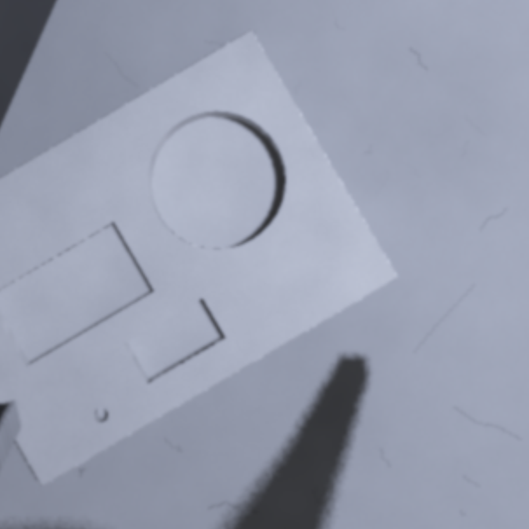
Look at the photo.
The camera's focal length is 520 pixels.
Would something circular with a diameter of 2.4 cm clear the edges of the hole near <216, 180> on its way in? yes
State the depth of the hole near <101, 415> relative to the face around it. 0.4 cm
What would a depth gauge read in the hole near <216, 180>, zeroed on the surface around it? 0.7 cm
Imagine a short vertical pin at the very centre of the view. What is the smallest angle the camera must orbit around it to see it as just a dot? 3°
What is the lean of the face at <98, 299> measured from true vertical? 90°
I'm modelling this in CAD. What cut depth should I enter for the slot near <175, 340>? 0.4 cm
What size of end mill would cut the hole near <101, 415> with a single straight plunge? 0.5 cm
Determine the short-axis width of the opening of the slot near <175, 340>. 1.4 cm
